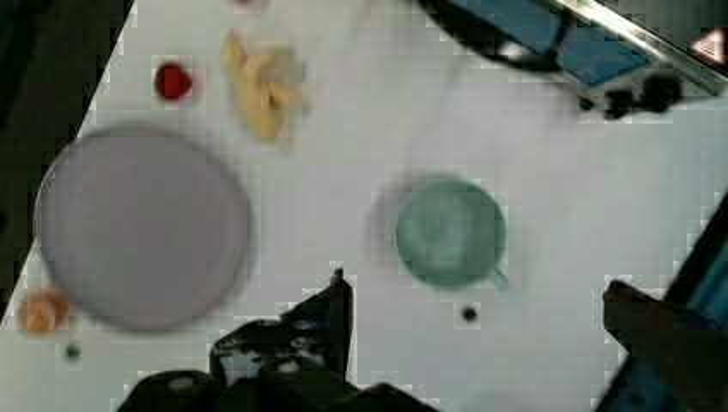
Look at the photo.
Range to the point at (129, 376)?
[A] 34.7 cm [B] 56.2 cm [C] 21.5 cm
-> [B]
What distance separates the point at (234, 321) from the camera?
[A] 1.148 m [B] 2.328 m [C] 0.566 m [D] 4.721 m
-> [C]
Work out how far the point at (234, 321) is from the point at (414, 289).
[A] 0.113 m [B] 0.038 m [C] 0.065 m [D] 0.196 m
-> [D]
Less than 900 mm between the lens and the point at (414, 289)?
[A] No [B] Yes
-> [B]
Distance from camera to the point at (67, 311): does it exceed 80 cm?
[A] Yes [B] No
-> [B]
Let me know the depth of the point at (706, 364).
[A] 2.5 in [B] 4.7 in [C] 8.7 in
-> [B]
